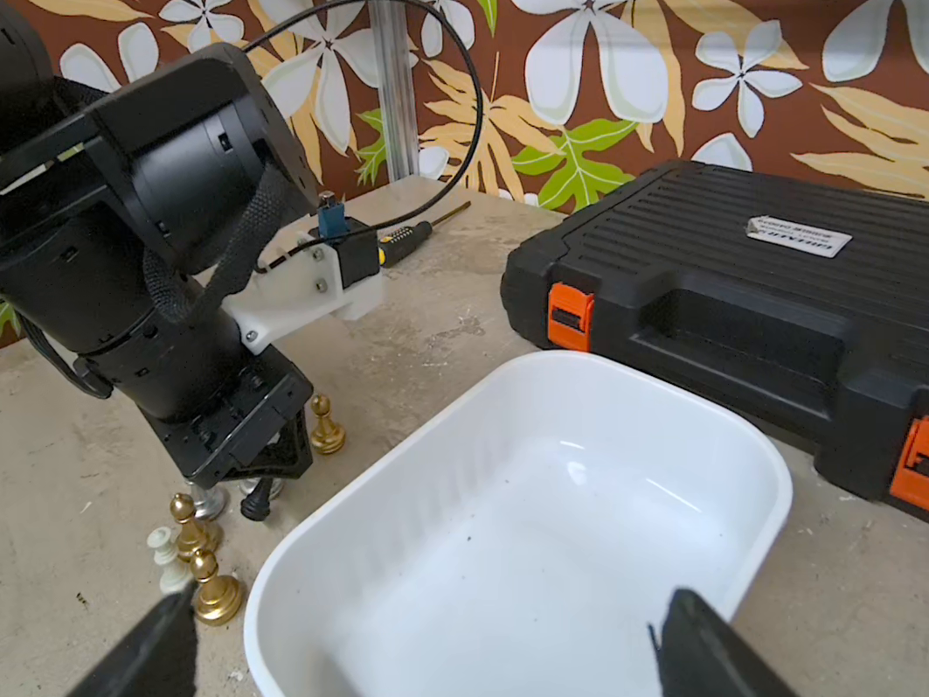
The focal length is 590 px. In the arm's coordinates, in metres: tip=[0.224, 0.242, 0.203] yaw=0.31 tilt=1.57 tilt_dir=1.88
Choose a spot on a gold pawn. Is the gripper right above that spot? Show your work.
Gold pawn: pixel (221, 594)
Where the gripper would land: below the image
Offset right in the image ~ -0.131 m
Offset up in the image ~ 0.152 m
Image right, in the arm's axes = (cos(yaw), sin(yaw)) = (cos(0.31), sin(0.31)) = (0.952, 0.305)
Image up, in the arm's axes = (-sin(yaw), cos(yaw)) = (-0.305, 0.952)
Move = offset right * image right + offset up * image up = -0.131 * (0.952, 0.305) + 0.152 * (-0.305, 0.952) = (-0.171, 0.105) m
Goal = tip + move = (0.224, 0.242) + (-0.171, 0.105) = (0.053, 0.347) m
Length of the move = sqrt((-0.171)**2 + 0.105**2) = 0.201 m
Lined up (within 0.02 m)? 0.201 >= 0.02, so no
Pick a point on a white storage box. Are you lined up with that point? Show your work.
White storage box: pixel (454, 609)
Where the gripper would land: below the image
Offset right in the image ~ -0.005 m
Offset up in the image ~ 0.141 m
Image right, in the arm's axes = (cos(yaw), sin(yaw)) = (cos(0.31), sin(0.31)) = (0.952, 0.305)
Image up, in the arm's axes = (-sin(yaw), cos(yaw)) = (-0.305, 0.952)
Move = offset right * image right + offset up * image up = -0.005 * (0.952, 0.305) + 0.141 * (-0.305, 0.952) = (-0.048, 0.133) m
Goal = tip + move = (0.224, 0.242) + (-0.048, 0.133) = (0.176, 0.375) m
Length of the move = sqrt((-0.048)**2 + 0.133**2) = 0.141 m
Lined up (within 0.02 m)? 0.141 >= 0.02, so no
